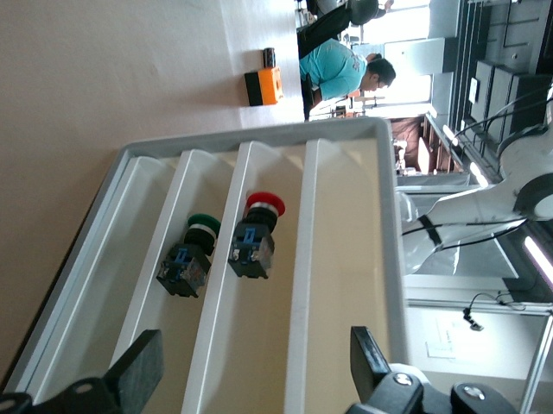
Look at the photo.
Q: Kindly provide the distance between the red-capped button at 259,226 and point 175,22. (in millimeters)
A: 377 mm.
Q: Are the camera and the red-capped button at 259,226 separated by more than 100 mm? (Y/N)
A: Y.
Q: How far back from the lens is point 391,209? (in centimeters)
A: 26 cm.
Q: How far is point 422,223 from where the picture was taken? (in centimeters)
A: 74 cm.
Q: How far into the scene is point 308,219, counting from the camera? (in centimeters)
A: 28 cm.
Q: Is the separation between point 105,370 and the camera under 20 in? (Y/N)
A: Y.
